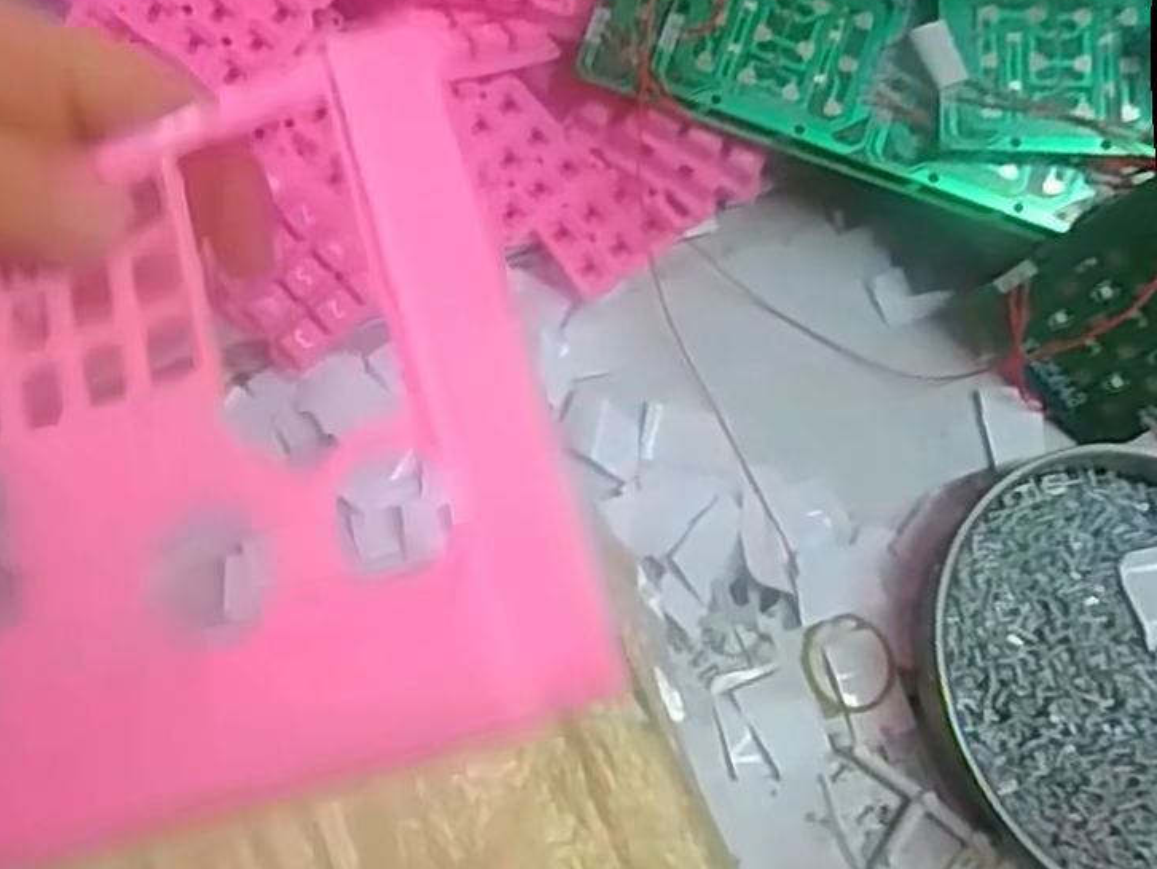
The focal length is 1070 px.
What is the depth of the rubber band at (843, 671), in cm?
32.9
